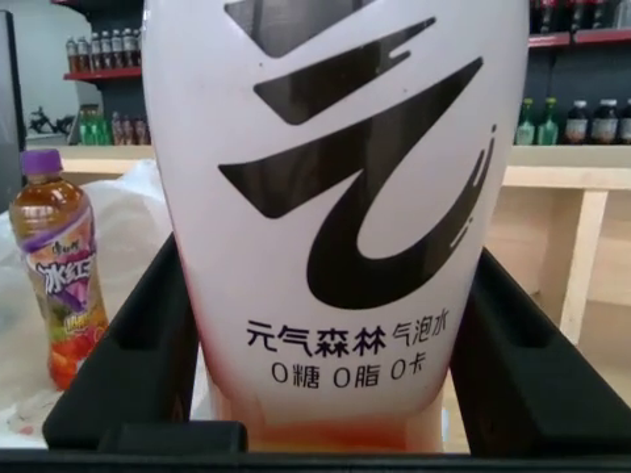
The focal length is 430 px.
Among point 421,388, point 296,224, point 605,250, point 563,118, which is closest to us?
point 296,224

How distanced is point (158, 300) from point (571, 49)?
1.987 metres

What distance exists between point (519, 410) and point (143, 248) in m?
0.436

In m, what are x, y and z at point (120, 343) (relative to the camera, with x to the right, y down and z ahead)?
(-0.037, 0.020, 0.079)

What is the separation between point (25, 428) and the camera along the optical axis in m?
0.341

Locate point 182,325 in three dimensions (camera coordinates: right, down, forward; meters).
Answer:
(-0.027, 0.018, 0.085)

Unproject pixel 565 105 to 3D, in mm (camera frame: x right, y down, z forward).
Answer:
(1006, -529, 1803)

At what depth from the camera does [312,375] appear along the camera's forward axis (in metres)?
0.077

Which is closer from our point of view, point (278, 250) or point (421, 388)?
point (278, 250)

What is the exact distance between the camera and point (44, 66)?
107.38 inches

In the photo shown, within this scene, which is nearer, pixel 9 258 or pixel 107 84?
pixel 9 258

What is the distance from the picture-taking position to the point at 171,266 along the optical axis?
0.098m

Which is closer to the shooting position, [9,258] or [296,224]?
[296,224]

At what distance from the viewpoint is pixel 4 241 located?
425 mm

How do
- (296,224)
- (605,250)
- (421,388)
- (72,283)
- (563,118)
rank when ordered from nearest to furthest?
1. (296,224)
2. (421,388)
3. (72,283)
4. (605,250)
5. (563,118)

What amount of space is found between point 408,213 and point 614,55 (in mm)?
2028

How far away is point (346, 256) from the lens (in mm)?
66

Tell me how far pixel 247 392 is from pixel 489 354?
47 mm

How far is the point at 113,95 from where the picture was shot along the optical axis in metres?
2.074

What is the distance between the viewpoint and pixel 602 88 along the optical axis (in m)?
1.733

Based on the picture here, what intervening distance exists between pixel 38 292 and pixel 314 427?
1.220 ft

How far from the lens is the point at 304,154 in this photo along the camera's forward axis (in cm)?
5.8

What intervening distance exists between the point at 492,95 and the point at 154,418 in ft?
0.231
